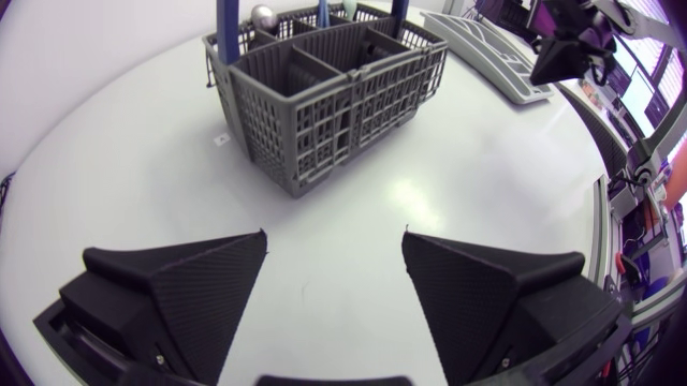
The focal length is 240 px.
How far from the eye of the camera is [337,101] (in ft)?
0.545

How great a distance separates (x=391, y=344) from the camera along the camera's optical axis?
15.7cm

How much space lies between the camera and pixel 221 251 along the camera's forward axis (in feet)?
0.229

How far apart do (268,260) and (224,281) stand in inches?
5.01

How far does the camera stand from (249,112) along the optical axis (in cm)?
17.3

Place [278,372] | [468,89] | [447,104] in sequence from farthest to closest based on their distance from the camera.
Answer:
[468,89] > [447,104] > [278,372]

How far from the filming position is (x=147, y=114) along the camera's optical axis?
0.918 ft

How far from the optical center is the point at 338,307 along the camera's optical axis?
0.174 m

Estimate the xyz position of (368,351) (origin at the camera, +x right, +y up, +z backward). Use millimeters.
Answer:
(28, -138, -153)

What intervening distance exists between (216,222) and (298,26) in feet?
0.741

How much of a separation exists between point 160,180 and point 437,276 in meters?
0.272

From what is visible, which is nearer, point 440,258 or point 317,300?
point 440,258

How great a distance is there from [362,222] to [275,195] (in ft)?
0.281

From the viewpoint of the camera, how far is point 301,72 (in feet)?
0.681

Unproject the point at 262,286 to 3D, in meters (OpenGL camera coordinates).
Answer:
(-0.057, -0.090, -0.177)

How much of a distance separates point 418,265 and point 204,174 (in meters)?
0.225

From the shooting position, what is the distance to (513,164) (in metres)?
0.289

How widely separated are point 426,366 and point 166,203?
0.943 ft

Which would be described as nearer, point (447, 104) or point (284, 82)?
point (284, 82)

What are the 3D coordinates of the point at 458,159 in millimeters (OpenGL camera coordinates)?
(159, 20, -279)

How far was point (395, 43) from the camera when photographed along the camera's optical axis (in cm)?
22.5

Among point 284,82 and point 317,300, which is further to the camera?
point 284,82

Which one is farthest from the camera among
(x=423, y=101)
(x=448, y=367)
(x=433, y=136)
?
(x=433, y=136)
